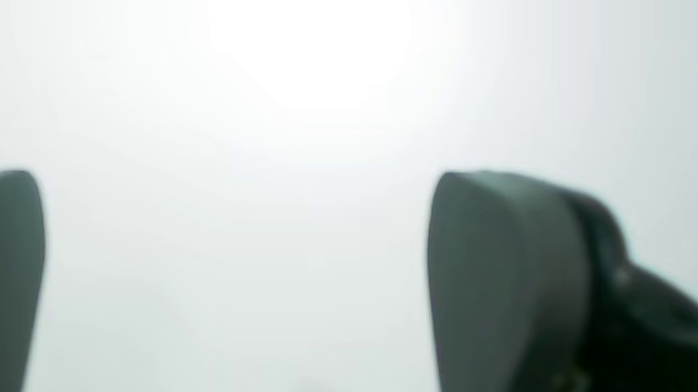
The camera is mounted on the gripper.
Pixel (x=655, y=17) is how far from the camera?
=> Estimated at 0.179m.
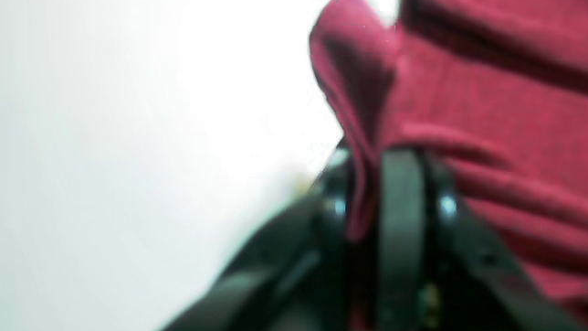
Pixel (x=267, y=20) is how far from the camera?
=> Estimated at 0.232m.
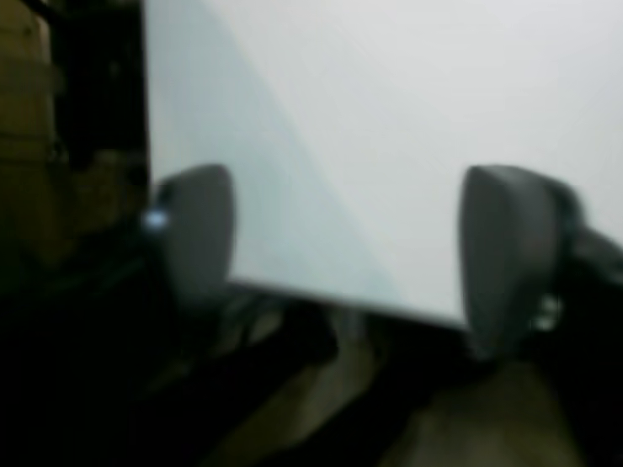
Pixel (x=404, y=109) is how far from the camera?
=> Estimated at 0.197m.
